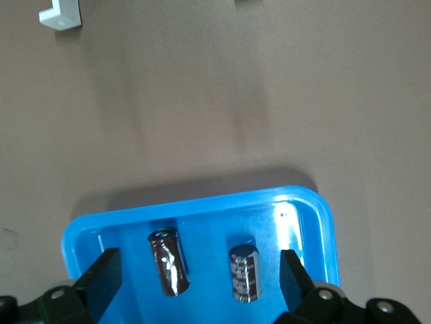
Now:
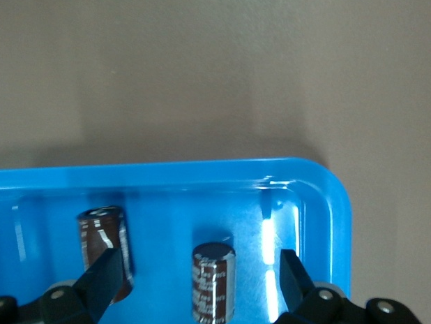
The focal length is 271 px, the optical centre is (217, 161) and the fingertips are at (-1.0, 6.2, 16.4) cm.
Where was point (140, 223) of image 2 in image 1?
[189, 237]
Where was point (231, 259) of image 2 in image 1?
[256, 255]
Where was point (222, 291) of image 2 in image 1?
[252, 277]
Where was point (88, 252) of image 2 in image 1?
[159, 263]
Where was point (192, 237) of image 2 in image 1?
[227, 243]
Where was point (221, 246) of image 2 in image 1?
[248, 247]
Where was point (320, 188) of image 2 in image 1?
[311, 204]
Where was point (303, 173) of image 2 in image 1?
[298, 196]
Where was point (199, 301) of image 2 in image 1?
[238, 286]
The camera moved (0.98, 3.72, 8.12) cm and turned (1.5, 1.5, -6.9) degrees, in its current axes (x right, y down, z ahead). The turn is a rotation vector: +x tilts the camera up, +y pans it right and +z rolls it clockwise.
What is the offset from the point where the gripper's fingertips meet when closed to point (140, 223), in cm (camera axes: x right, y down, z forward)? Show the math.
Same point in image 1: (189, 237)
Lens distortion: small
Corrected for the turn = (189, 237) rotated by (-1.5, -1.5, 6.9) degrees = (172, 241)
Shift in x = 172 − 140 = 32 px
Pixels from centre = 172 − 217 = -45 px
Depth = (focal length × move right − pixels from centre × move ahead) ÷ shift = (271 × 0.98 − (-45) × 8.12) ÷ 32 = (265.58 − (-365.4)) ÷ 32 = 630.98 ÷ 32 = 19.7 cm
Right of the camera = (x − centre x) × depth ÷ focal length = (140 − 217) × 19.7 ÷ 271 = -5.6 cm
Down from the camera = (y − centre y) × depth ÷ focal length = (223 − 161) × 19.7 ÷ 271 = 4.5 cm
From the fingertips = (right, down, depth) − fingertips = (-5.6, 4.5, 19.7) − (-1.0, 6.2, 16.4) = (-4.6, -1.7, 3.3) cm
Between the fingers? no
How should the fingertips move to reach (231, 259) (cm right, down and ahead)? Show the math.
Same point in image 1: (256, 255)
Lens distortion: small
Corrected for the turn = (256, 255) rotated by (-1.5, -1.5, 6.9) degrees = (237, 266)
Shift in y = 266 − 259 = 7 px, too small to triangulate
Estimated depth ≈ 17.7 cm
Right of the camera = (x − centre x) × depth ÷ focal length = (231 − 217) × 17.7 ÷ 271 = 0.9 cm
Down from the camera = (y − centre y) × depth ÷ focal length = (259 − 161) × 17.7 ÷ 271 = 6.4 cm
From the fingertips = (right, down, depth) − fingertips = (0.9, 6.4, 17.7) − (-1.0, 6.2, 16.4) = (1.9, 0.2, 1.3) cm
Between the fingers? maybe
